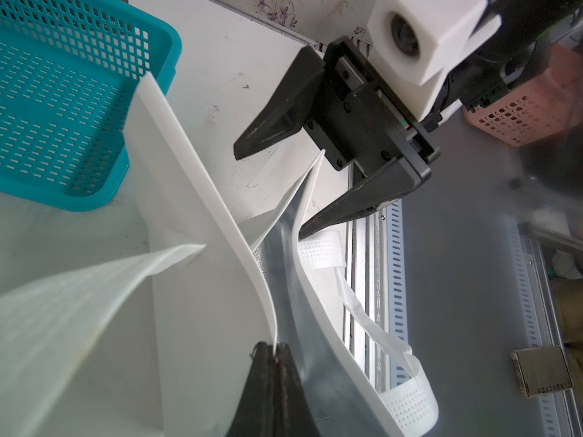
i need the depth for the surface at 232,103
Answer in a sentence.

That's 44.9 centimetres.

Figure out the depth difference between the surface at 377,254 and the closer surface at 166,263
Tell me briefly.

Around 40.2 centimetres deeper.

The surface at 105,98 is how far from the camera? Answer in a sentence.

It's about 36.0 centimetres away.

So how far away from us is the surface at 559,106 in this picture? Answer in a sentence.

Its depth is about 63.5 centimetres.

Which is the more distant of the surface at 104,180 and the surface at 503,338? Tell me briefly.

Farther: the surface at 503,338

